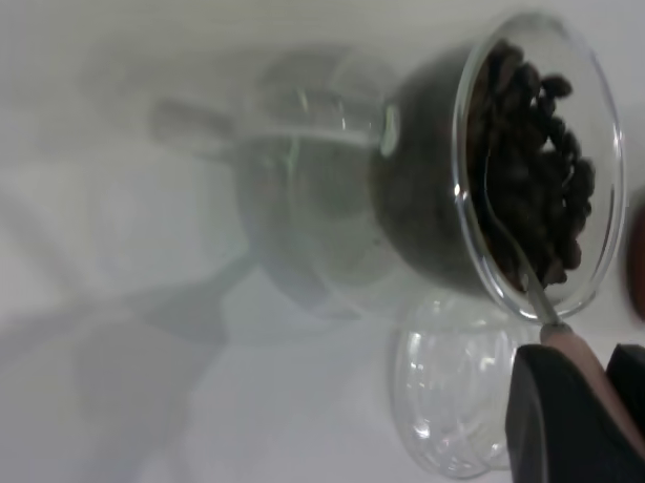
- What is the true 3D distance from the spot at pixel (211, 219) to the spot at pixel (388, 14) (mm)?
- approx. 124mm
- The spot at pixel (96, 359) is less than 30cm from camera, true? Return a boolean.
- true
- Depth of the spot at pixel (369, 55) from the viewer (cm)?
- approx. 26.6cm
